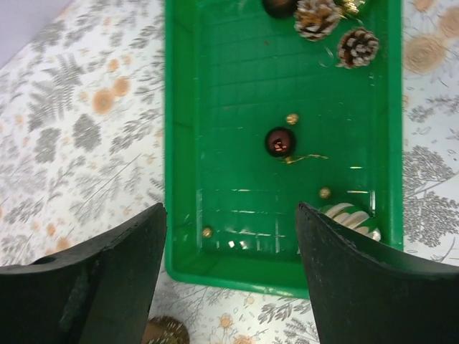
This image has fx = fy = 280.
Told to pick the object farther left in the photo, which should the robot choose: the copper ball ornament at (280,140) or the pinecone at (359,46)?
the copper ball ornament
If someone wants to set a spoon beside the copper ball ornament on the same side as the gripper, which side, right or left, in the camera's view should they use?
left
Which half of the photo could you skip when looking for the pinecone, right or left?
left
With y measured downward from the top of the image, whose center has the lower y number, the copper ball ornament or the pinecone?
the pinecone
